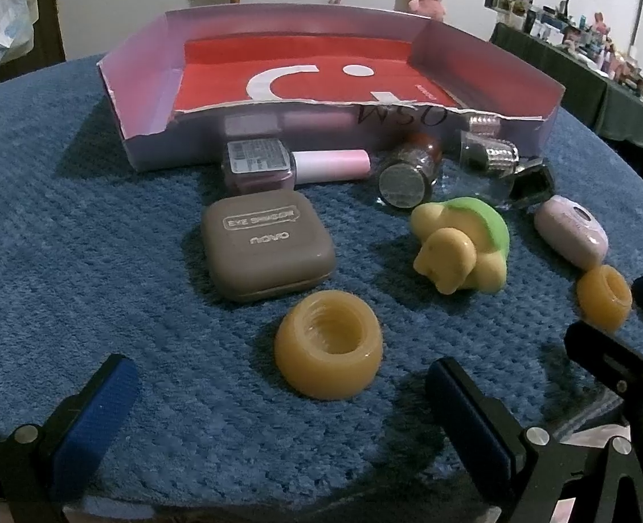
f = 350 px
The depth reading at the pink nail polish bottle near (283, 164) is 0.165 metres.
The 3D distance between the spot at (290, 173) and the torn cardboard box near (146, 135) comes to 0.077 metres.
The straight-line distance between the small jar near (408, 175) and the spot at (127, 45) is 0.191 metres.
